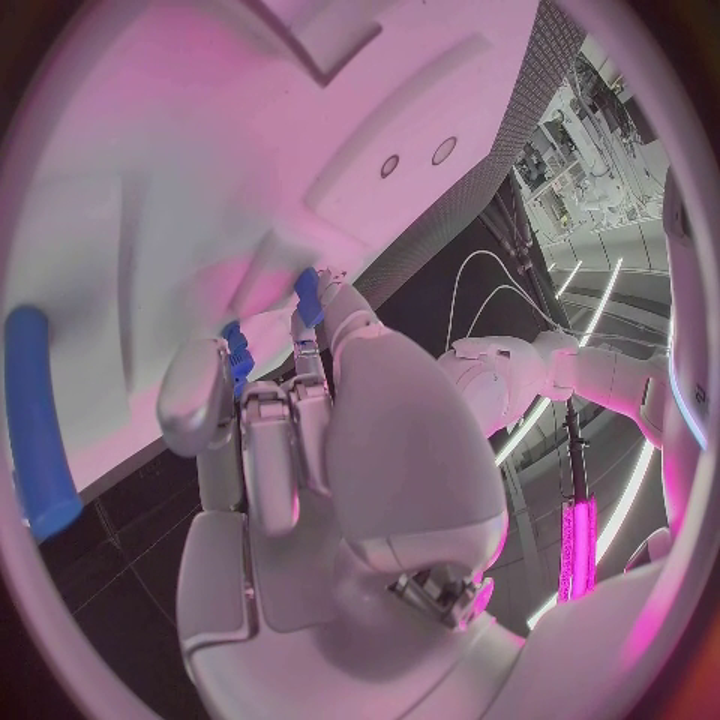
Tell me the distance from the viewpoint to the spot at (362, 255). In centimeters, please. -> Around 18.1 cm.
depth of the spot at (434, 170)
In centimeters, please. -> Roughly 11.7 cm.
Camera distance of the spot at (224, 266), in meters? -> Roughly 0.079 m.
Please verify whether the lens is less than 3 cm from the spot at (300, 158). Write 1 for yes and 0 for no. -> 0
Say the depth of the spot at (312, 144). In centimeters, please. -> 6.0 cm or so.
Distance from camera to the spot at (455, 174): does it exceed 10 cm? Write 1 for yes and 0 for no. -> 1
